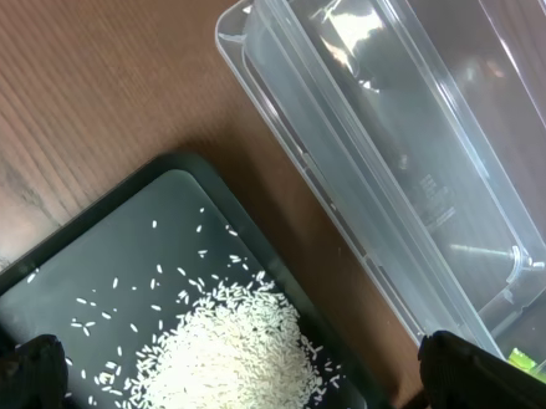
How far across, left or right, is the black tray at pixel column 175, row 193 from the jaws?
[A] left by 44 mm
[B] right by 44 mm
Answer: A
How far forward must the end effector still travel before its fingertips come level with the black tray?
[A] 185 mm
[B] 340 mm
Answer: A
